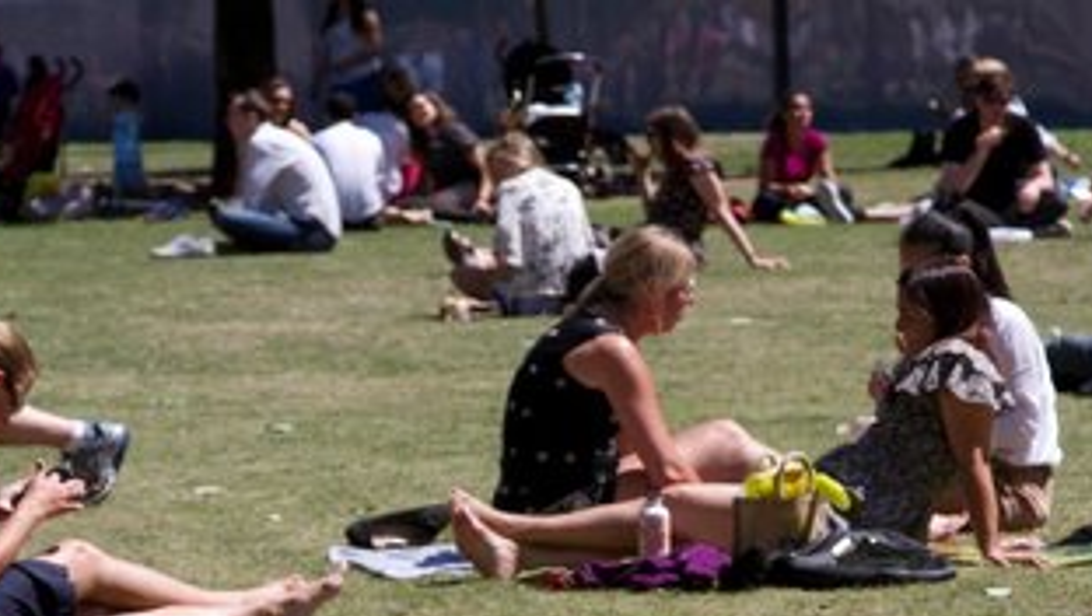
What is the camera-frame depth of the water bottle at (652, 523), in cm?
1130.5
